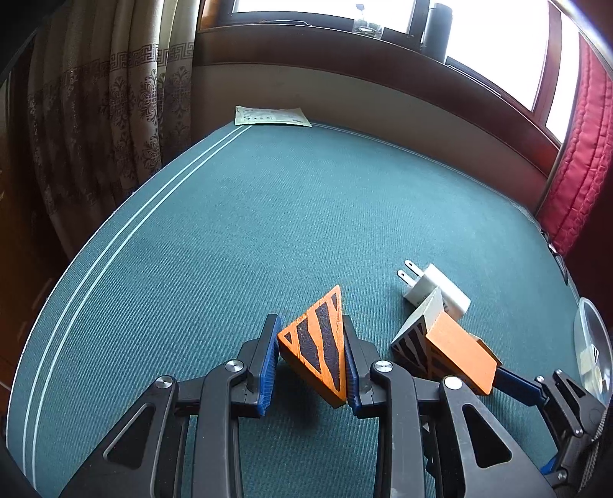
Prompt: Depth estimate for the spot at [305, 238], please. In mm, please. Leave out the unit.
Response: 192

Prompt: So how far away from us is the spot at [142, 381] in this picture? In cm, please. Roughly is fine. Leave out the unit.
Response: 9

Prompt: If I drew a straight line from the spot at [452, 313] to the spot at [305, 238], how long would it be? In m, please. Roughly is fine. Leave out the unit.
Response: 0.13

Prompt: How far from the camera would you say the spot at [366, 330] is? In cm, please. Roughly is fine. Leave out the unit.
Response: 14

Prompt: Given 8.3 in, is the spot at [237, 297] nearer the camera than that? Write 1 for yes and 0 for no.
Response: 1

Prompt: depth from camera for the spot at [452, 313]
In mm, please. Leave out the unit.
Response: 135

